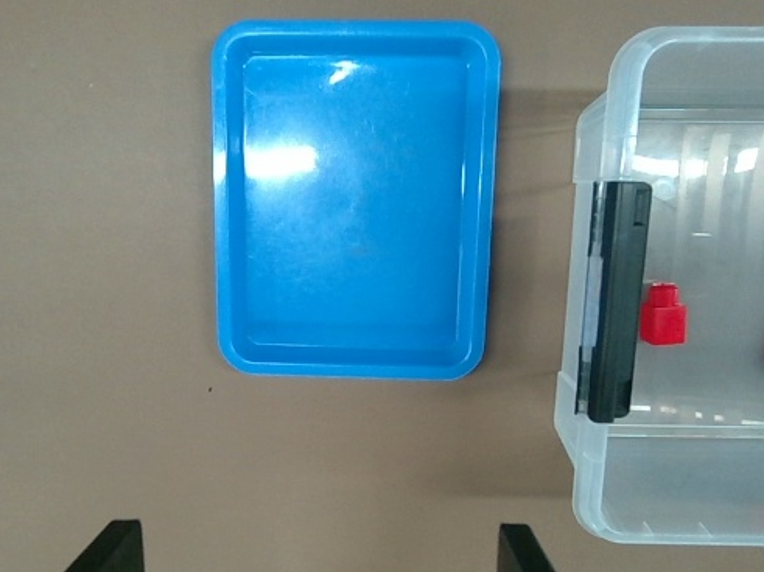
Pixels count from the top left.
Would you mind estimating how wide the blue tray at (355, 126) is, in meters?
Something like 0.261 m.
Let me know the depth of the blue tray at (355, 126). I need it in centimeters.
57.9 cm from the camera.
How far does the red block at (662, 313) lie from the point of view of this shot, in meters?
Looks like 0.566 m.
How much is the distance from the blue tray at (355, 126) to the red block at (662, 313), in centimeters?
Looks like 34.1 cm.
